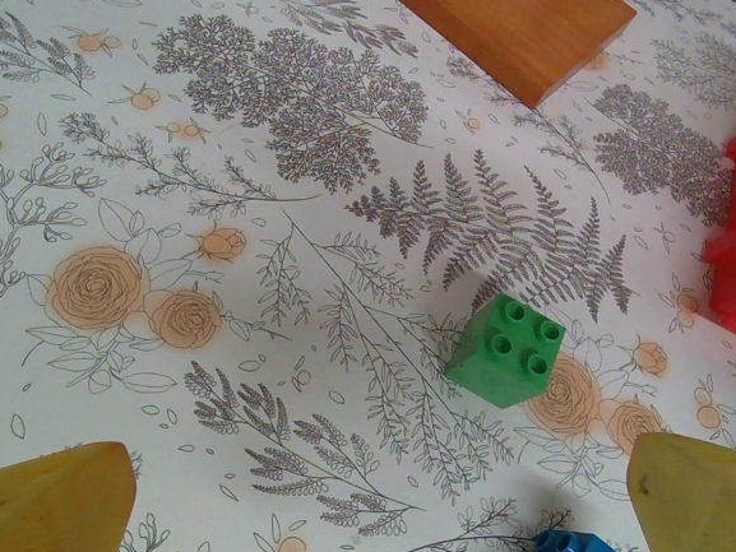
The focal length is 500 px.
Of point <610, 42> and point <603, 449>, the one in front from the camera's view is point <603, 449>.
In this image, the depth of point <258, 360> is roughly 22 centimetres.
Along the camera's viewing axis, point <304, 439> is 21 centimetres out.
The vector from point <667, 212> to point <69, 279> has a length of 32 centimetres.
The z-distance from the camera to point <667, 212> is 30 centimetres.
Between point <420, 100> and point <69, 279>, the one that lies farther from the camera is point <420, 100>.
